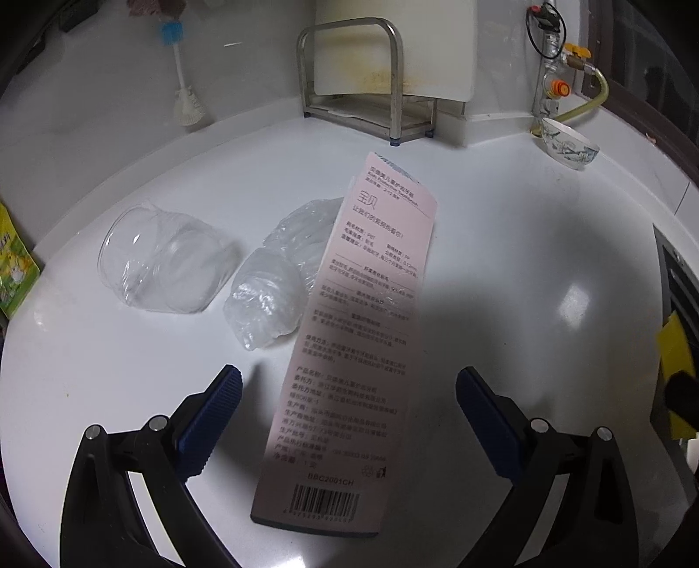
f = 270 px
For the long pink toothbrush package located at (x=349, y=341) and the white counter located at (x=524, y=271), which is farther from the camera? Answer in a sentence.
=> Of the two, the long pink toothbrush package located at (x=349, y=341) and the white counter located at (x=524, y=271), the farther is the white counter.
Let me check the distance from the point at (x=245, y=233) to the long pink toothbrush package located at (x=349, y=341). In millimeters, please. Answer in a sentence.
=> The distance from the point at (x=245, y=233) to the long pink toothbrush package located at (x=349, y=341) is 135 millimeters.
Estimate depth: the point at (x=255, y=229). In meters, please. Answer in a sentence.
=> The depth of the point at (x=255, y=229) is 0.198 meters.
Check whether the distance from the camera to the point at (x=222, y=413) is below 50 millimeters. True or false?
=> false
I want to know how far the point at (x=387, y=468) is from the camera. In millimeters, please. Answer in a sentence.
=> The point at (x=387, y=468) sits 91 millimeters from the camera.
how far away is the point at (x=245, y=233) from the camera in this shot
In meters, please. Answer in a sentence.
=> From the viewpoint of this photo, the point at (x=245, y=233) is 0.195 meters away.
